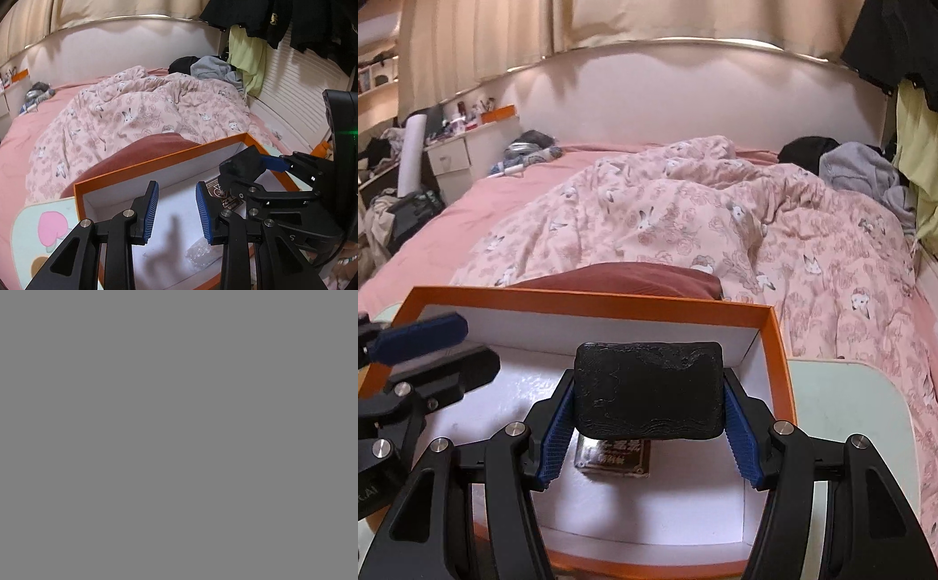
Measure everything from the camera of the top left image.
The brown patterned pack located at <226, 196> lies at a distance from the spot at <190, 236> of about 7 centimetres.
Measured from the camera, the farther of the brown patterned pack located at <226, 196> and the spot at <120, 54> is the spot at <120, 54>.
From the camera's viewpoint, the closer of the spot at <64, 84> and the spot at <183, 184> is the spot at <183, 184>.
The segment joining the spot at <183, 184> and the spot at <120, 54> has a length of 121 centimetres.
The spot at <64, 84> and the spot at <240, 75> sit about 147 centimetres from each other.
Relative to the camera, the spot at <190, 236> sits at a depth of 15 centimetres.
